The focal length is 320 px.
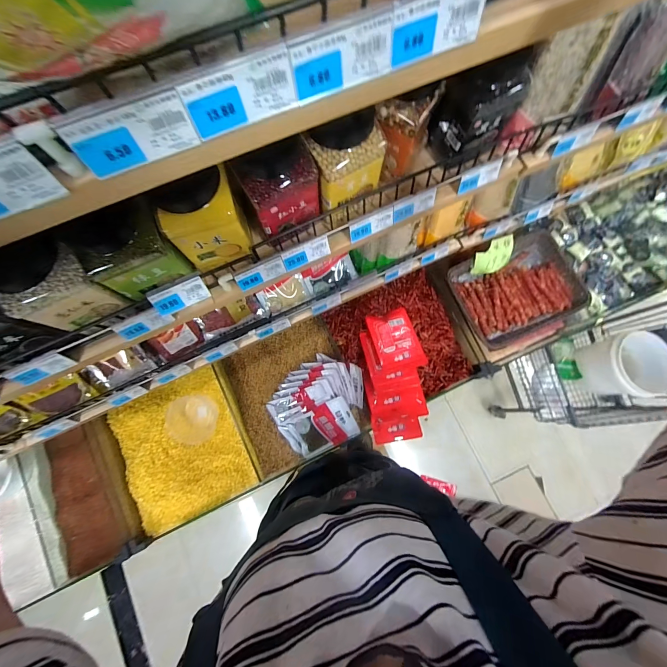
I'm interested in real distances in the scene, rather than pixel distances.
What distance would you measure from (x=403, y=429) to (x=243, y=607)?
817mm

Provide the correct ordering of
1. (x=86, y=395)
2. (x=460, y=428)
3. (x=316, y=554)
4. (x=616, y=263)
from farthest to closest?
(x=460, y=428)
(x=616, y=263)
(x=86, y=395)
(x=316, y=554)

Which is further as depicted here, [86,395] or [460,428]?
[460,428]

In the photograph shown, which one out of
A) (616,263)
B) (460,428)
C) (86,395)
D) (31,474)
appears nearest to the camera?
(86,395)

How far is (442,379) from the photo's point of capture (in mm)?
1068

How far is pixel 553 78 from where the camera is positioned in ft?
1.626

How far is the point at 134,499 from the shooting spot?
0.964 metres

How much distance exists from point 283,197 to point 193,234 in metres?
0.137

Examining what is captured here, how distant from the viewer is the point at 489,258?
106.1cm

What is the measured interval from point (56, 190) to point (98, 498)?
3.575ft

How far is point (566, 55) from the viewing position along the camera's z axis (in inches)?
18.50

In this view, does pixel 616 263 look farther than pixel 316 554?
Yes

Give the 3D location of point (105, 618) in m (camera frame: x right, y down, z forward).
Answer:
(-0.969, 1.209, 1.366)

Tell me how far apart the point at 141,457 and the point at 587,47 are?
1356 mm

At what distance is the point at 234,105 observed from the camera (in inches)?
9.44

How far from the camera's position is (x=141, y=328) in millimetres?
517

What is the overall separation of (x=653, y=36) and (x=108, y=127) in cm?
75.6

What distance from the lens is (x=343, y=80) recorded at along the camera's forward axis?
0.839 feet

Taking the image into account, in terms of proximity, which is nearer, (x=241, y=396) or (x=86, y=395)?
(x=86, y=395)

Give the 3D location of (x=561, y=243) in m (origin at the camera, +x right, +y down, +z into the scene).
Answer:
(0.893, -0.353, 1.259)

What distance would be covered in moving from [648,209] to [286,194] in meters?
1.549

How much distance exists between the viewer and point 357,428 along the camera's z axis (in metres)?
1.044

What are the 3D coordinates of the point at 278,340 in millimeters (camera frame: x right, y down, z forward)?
(-200, 24, 1163)
